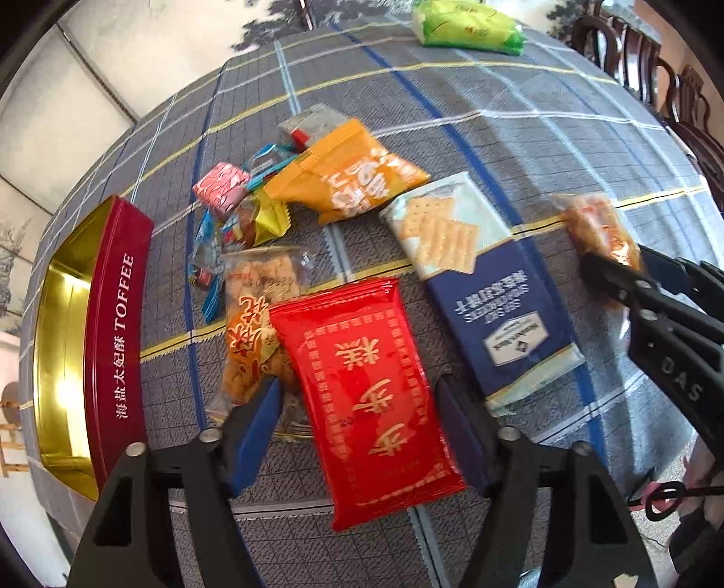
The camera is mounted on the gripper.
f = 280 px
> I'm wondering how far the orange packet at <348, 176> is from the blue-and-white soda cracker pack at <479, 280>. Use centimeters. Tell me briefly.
Estimated: 7.7 cm.
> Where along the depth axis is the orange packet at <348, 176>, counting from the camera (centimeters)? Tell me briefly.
Roughly 12.1 cm from the viewpoint.
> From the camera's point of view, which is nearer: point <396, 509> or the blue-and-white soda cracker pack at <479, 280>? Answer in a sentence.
Point <396, 509> is in front.
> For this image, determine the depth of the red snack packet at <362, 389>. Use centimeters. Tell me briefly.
10.5 cm from the camera.
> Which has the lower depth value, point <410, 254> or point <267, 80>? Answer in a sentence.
The nearer one is point <410, 254>.
